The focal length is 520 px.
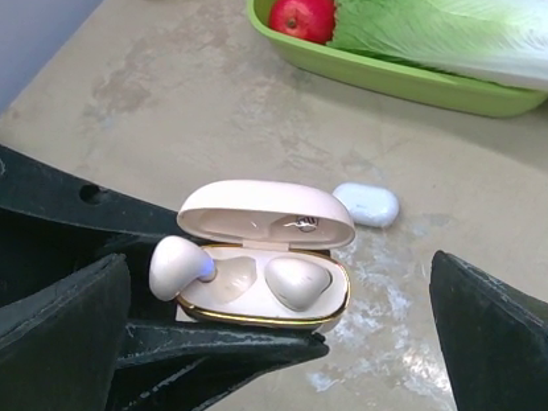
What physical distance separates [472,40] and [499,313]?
38.9cm

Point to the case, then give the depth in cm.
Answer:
(246, 317), 15.4 cm

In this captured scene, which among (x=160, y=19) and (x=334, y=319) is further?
(x=160, y=19)

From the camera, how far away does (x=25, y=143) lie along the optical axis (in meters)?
0.667

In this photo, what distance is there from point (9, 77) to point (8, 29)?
0.065 m

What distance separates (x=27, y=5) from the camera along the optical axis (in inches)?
27.45

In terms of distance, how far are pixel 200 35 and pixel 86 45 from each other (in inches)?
6.63

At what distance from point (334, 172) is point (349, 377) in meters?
0.207

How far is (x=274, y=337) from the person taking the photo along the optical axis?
0.155 m

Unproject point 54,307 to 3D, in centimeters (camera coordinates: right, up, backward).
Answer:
(-4.3, -2.0, -10.1)

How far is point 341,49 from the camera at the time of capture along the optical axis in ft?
1.799

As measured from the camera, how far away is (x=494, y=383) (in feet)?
0.336

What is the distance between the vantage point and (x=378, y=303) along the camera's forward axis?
0.481 m

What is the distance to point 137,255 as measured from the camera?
17.7cm

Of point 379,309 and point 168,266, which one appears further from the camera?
point 379,309

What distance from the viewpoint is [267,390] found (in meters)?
0.471

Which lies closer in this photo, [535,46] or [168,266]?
[168,266]

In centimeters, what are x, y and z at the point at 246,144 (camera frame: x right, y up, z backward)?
(-3.1, 6.9, -58.9)
